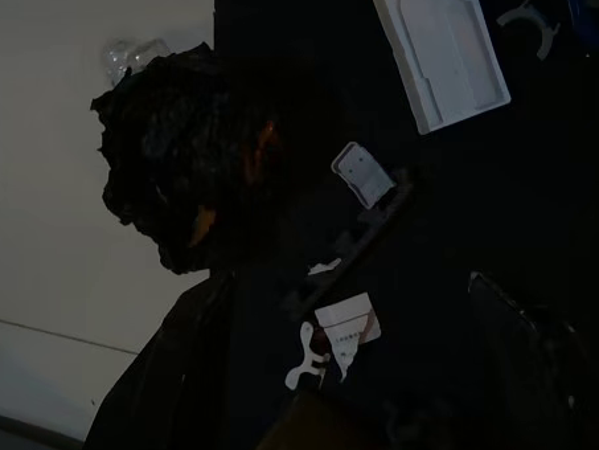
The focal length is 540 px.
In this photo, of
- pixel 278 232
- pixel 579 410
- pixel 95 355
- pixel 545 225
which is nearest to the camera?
pixel 579 410

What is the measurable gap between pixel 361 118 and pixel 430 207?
122 millimetres

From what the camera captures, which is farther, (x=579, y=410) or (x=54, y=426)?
(x=54, y=426)

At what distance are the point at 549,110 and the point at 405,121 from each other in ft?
0.465

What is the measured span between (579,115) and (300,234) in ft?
1.064

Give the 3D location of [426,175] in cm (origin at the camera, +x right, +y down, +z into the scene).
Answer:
(13.7, -5.3, 57.2)

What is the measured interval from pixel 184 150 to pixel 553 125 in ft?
1.314

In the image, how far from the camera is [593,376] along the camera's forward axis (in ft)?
0.244

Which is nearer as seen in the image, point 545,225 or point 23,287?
point 545,225

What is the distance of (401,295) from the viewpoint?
61.6 cm

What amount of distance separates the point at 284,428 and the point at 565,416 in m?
0.575

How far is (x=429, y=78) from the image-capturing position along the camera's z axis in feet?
1.786

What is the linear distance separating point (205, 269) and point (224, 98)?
209 mm

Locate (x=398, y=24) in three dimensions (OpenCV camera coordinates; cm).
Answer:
(10.2, -20.5, 54.5)

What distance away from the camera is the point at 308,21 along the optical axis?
582 mm

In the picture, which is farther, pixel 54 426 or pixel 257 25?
pixel 54 426

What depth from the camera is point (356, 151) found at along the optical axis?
0.593 m

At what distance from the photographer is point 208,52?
54.7 cm

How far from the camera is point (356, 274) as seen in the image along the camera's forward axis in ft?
2.078

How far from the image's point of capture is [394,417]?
630 millimetres

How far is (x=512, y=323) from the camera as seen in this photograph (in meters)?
0.087

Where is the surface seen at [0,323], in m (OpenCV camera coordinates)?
(-0.494, 0.163, 0.903)

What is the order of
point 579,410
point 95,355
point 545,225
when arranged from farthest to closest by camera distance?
point 95,355 > point 545,225 > point 579,410
